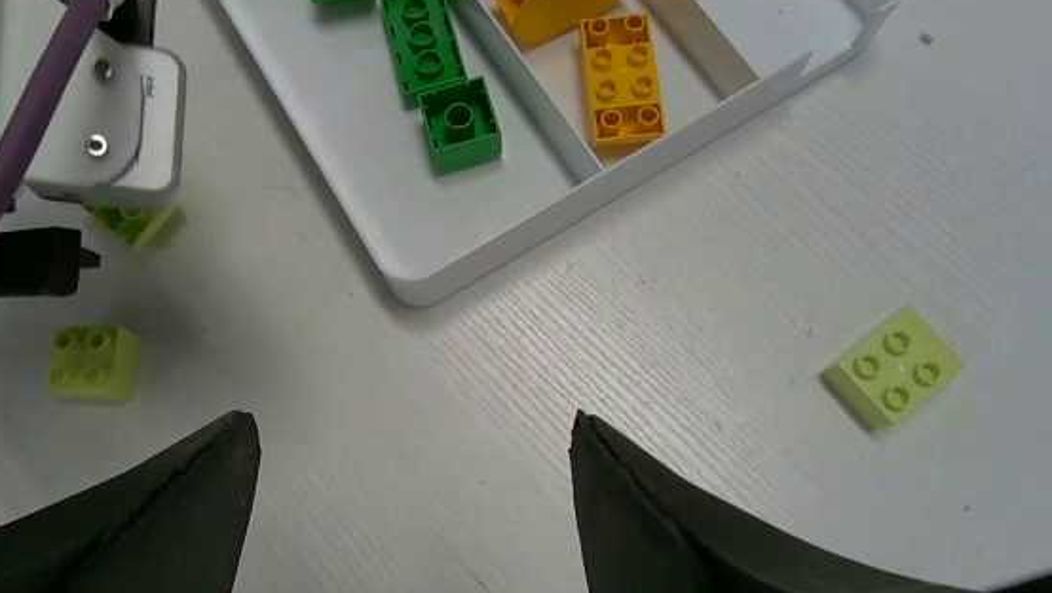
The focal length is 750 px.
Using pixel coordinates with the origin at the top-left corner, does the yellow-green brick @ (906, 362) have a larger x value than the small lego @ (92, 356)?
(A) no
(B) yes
(B)
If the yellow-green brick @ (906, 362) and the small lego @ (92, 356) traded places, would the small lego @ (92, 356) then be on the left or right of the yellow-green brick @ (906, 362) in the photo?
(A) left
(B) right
(B)
